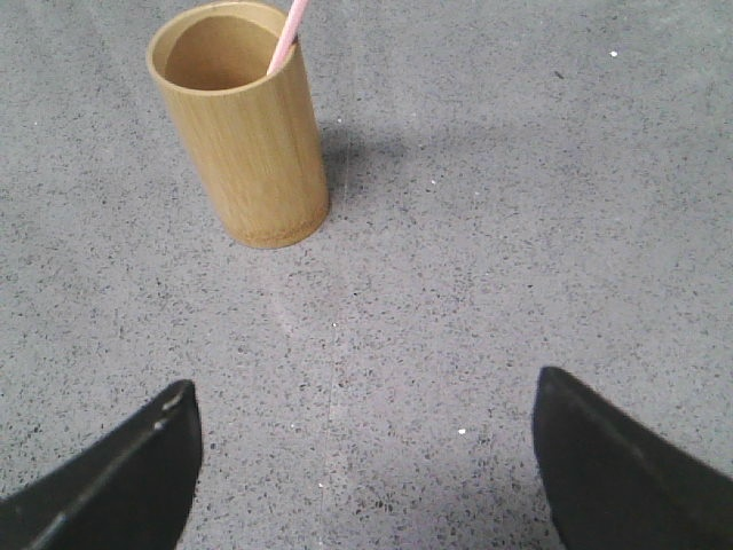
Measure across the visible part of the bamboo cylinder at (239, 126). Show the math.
Actual size ~ 7.4 cm
Endpoints: (188, 151), (309, 95)
Apparent size = sqrt((309 - 188)**2 + (151 - 95)**2) = 133 px
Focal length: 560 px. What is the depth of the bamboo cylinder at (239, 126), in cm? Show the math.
Distance = focal length * actual size / apparent size = 560 * 7.4 / 133 = 31.2 cm
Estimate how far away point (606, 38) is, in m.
0.48
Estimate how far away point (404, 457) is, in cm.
29.6
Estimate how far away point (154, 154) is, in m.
0.44
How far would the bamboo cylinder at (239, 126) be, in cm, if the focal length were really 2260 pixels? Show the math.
Distance = focal length * actual size / apparent size = 2260 * 7.4 / 133 = 125.7 cm
